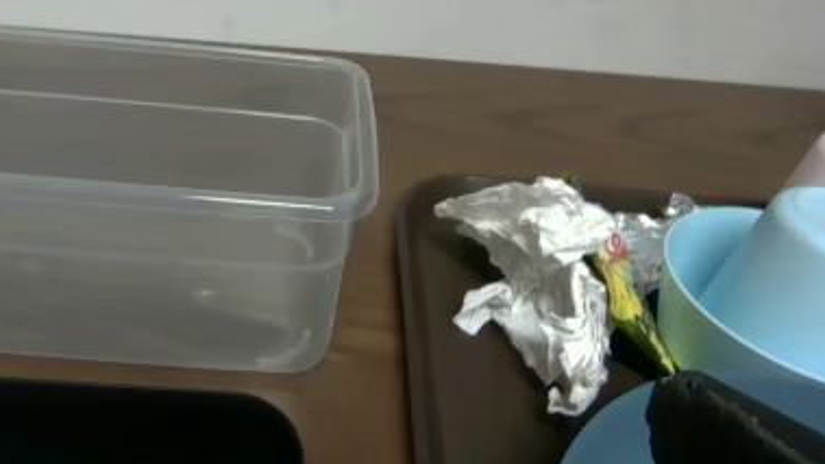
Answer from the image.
For alignment with the light-blue cup at (817, 282), what lateral step should the arm take?
Answer:
It comes to 19.9 centimetres right.
What's the along-axis gap between the gripper tips and the light-blue cup at (817, 282)?
Answer:
15.6 centimetres or so.
